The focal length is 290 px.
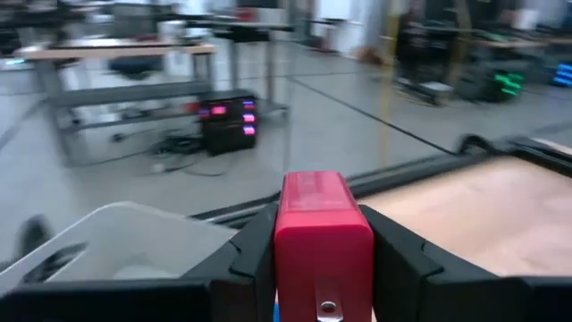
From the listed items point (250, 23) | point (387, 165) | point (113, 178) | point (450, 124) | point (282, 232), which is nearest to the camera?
point (282, 232)

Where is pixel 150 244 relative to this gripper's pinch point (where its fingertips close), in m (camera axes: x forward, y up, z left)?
(0.200, -0.067, 0.158)

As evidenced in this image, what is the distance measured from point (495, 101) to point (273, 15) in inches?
137.95

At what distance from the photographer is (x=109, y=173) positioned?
7.019ft

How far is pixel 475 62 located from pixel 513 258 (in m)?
4.64

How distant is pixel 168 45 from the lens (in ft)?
7.46

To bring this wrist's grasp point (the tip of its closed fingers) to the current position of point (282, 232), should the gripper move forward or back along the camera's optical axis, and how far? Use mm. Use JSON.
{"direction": "back", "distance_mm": 31}

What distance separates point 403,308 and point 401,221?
0.38m

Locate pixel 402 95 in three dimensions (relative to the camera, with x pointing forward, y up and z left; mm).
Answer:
(4382, 1042, -1735)

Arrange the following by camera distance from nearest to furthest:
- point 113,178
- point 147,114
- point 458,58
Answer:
point 113,178, point 147,114, point 458,58

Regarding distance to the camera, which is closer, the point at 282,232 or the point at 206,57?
the point at 282,232

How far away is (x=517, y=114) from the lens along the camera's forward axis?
373.2cm

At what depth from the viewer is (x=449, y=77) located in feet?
13.48

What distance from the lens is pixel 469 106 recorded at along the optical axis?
4.02 m

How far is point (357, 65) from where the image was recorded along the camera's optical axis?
5910 millimetres

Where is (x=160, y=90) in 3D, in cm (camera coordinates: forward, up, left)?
(234.6, 59.5, 104.1)

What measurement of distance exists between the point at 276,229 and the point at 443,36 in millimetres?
4728

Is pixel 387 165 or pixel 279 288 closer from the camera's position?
pixel 279 288

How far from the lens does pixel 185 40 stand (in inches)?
96.09

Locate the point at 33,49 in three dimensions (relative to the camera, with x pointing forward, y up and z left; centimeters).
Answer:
(185.4, 73.9, 164.7)

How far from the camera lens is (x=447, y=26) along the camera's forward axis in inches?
151.40

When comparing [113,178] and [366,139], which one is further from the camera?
[366,139]

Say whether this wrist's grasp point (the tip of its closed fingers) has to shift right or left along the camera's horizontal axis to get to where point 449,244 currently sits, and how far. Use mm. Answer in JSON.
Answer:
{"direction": "right", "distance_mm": 202}

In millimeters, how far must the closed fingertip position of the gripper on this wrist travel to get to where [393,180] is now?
421

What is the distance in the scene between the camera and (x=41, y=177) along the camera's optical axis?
2049 mm

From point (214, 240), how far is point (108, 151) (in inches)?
102.22

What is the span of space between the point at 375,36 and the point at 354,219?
655.4 centimetres
